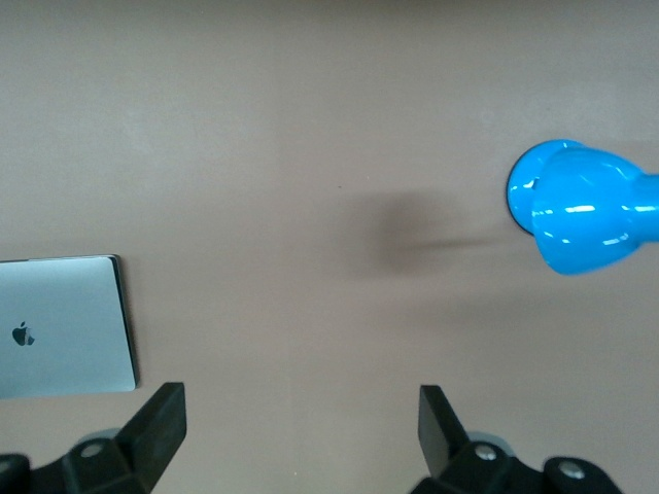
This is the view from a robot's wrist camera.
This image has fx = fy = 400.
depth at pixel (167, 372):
610 millimeters
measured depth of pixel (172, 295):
590 millimeters
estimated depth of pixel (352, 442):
636 millimeters
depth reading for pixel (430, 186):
571 millimeters
